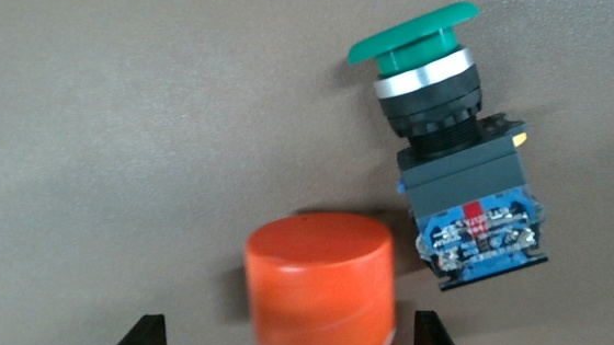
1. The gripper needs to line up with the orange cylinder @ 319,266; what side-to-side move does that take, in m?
Right: 0.011 m
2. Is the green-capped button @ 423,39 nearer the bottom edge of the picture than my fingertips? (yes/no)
No
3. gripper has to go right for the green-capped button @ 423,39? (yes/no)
Yes
